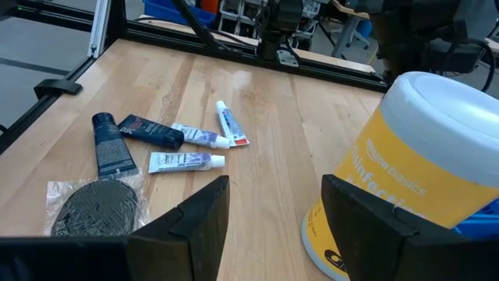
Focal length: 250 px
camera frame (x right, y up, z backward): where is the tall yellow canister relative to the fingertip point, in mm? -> (106, 7, -62)
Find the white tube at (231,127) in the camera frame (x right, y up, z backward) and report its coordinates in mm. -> (-33, 23, -421)
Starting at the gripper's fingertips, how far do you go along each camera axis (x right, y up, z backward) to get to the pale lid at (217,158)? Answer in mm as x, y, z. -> (-58, -6, -246)
